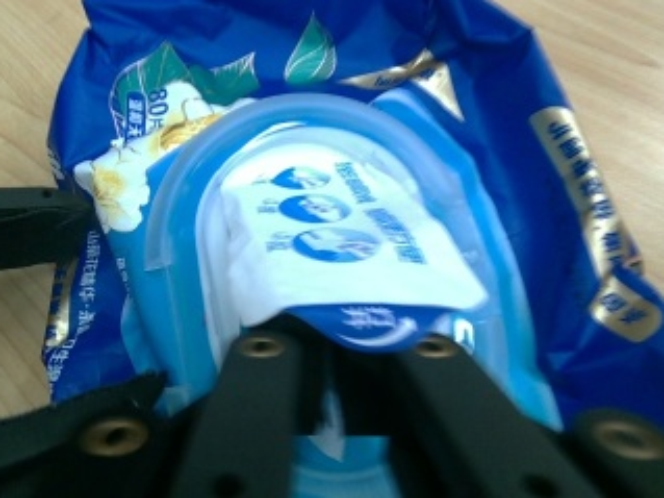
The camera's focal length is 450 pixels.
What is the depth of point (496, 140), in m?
0.12
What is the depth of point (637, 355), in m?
0.09
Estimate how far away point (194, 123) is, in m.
0.12
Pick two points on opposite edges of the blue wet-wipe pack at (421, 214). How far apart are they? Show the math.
True span: about 13.9 cm
Edge pixels: (59, 183), (627, 233)
Span in pixels = sqrt((627 - 59)^2 + (233 - 183)^2) = 570 px
